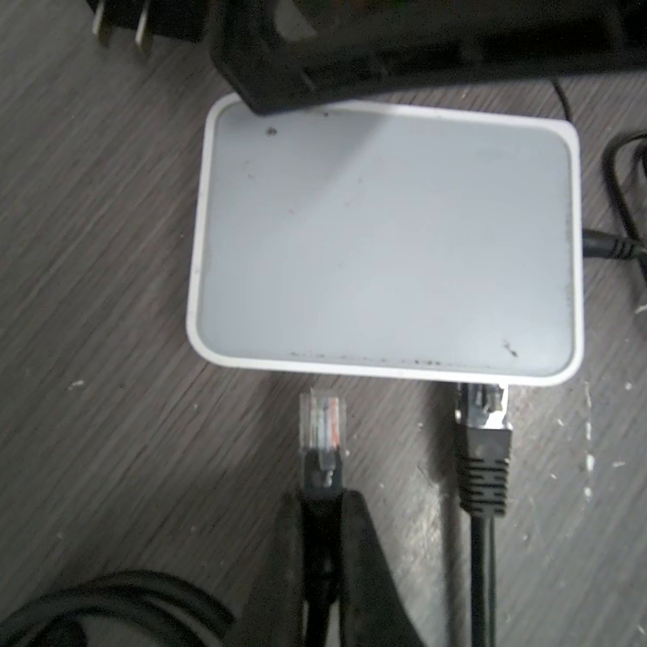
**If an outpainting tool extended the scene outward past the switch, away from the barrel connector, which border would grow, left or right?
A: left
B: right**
A

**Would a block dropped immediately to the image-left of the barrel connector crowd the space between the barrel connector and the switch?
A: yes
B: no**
A

